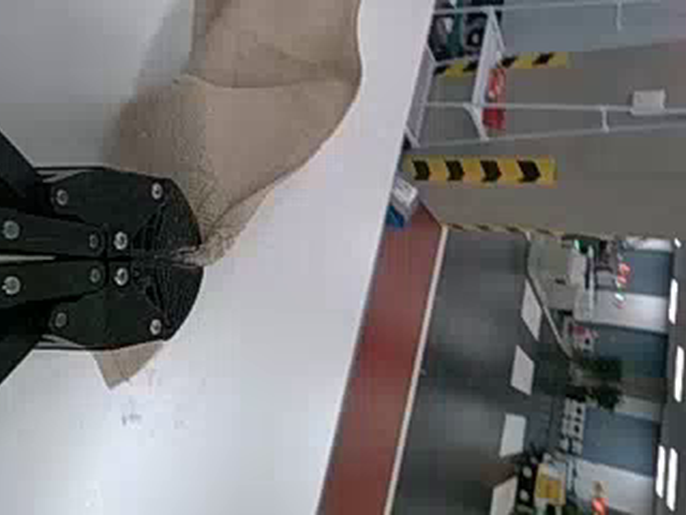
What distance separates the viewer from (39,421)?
0.30 m

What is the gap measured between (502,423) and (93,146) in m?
6.58

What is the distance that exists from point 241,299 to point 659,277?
13721 mm

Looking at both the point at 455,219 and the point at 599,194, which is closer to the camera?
the point at 599,194

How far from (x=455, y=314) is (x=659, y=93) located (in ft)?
7.17

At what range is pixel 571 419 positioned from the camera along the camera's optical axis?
41.126 feet

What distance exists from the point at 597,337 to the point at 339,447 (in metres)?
12.30

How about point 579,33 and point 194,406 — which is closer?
point 194,406

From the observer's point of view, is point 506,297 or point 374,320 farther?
point 506,297

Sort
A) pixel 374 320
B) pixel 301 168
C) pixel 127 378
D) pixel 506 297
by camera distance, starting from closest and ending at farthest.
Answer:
pixel 127 378
pixel 301 168
pixel 374 320
pixel 506 297

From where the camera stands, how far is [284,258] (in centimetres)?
49.6

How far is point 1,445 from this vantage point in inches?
11.15

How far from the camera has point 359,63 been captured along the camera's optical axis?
525mm

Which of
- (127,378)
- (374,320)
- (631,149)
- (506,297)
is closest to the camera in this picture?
(127,378)

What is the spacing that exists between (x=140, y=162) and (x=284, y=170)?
0.470 ft

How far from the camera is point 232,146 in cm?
38.9

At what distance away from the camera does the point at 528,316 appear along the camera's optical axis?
6993 millimetres

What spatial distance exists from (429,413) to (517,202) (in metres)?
1.76

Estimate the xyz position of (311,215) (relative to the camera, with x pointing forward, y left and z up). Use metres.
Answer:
(0.530, 0.035, 0.048)

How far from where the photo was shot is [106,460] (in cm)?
34.1

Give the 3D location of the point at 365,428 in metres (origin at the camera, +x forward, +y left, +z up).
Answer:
(2.535, -0.124, -0.929)

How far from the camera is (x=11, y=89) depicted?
0.27 metres

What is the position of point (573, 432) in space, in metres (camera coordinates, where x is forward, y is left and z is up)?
(12.394, -6.267, -4.753)
